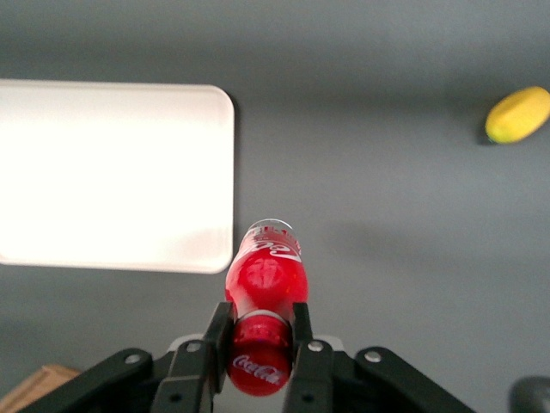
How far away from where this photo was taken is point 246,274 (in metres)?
0.17

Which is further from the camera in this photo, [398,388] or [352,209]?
[352,209]

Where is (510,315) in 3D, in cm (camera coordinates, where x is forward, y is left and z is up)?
(50.8, -36.0, -16.8)

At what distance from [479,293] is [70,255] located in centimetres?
63.1

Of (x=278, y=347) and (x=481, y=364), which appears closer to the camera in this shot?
(x=278, y=347)

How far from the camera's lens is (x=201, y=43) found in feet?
1.49

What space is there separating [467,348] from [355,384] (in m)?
0.53

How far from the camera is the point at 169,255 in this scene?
0.50m

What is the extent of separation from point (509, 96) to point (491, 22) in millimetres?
103

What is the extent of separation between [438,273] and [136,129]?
495 mm

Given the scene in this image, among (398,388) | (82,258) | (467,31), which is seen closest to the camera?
(398,388)

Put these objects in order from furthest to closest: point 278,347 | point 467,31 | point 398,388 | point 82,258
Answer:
point 82,258 → point 467,31 → point 278,347 → point 398,388

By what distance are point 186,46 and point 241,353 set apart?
44.5cm

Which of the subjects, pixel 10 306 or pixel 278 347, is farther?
pixel 10 306

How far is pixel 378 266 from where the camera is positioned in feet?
1.64

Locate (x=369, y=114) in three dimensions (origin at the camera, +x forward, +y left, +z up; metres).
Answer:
(0.465, -0.128, 0.131)

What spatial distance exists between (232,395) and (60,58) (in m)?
0.57

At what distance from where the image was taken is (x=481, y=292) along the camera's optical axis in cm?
50.3

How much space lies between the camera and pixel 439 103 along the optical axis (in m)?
0.46

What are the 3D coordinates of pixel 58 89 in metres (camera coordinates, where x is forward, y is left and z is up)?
(0.465, 0.314, 0.167)

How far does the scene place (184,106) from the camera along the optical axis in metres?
0.47

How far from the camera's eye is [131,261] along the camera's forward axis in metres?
0.50

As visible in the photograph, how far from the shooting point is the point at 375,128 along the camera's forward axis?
46.8cm
